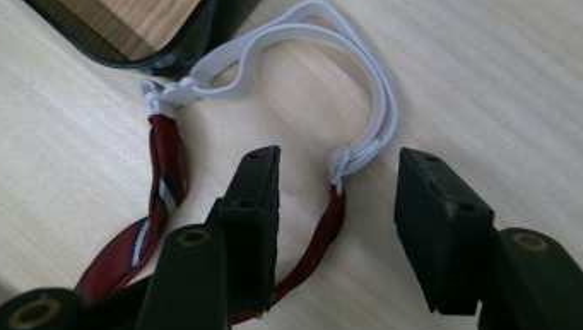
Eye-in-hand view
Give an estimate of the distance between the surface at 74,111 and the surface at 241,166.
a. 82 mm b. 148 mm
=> a
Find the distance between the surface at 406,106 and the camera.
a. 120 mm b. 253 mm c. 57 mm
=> a
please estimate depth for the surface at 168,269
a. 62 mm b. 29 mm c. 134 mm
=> a
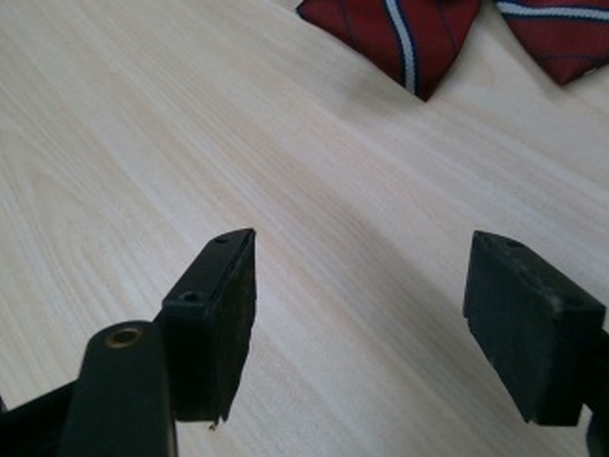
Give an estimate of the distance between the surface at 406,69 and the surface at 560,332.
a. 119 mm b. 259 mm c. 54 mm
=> a
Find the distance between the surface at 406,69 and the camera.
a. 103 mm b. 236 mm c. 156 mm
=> c
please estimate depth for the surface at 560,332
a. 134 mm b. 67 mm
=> b
